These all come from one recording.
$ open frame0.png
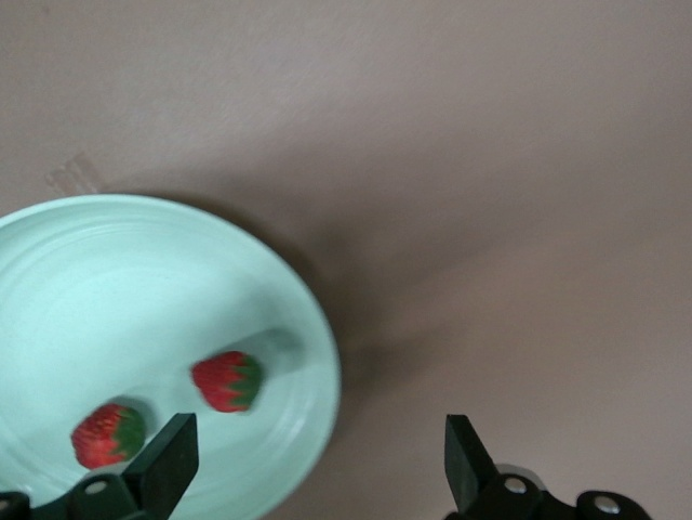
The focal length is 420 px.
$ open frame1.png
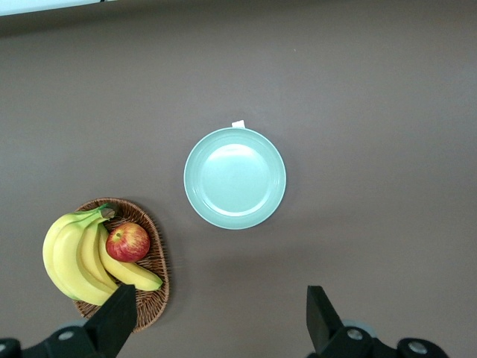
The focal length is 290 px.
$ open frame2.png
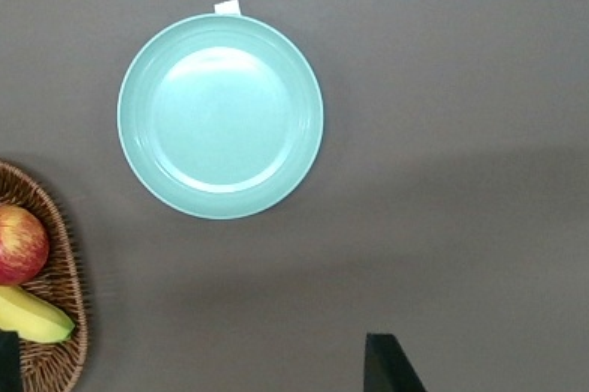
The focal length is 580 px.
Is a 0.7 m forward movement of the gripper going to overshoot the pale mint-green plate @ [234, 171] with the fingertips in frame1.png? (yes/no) Yes.
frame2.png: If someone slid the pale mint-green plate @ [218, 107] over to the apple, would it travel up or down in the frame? Down.
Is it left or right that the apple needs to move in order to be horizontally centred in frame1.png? Right.
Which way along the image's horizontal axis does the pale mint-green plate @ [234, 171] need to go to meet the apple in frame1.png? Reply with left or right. Left.
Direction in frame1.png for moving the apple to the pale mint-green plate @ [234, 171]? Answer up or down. Up.
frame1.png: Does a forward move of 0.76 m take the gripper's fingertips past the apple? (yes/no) Yes.
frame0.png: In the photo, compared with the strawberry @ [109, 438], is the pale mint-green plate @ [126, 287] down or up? Up.
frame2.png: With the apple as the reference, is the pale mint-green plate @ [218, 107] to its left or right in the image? Right.
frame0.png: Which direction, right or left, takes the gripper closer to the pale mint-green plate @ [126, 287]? Left.
